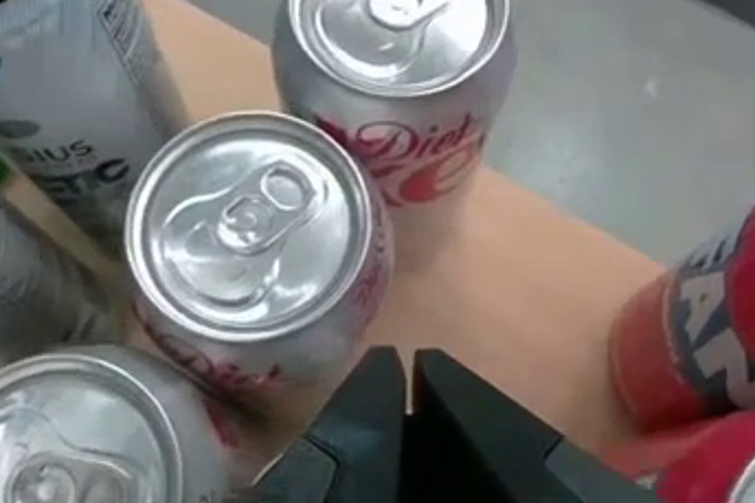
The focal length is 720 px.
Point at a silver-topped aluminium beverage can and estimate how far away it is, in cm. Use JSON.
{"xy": [257, 240], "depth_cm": 15.6}
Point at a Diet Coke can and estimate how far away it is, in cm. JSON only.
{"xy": [393, 38], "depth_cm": 17.2}
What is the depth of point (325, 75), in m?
0.169
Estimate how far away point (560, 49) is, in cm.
144.7
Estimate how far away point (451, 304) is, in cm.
27.6
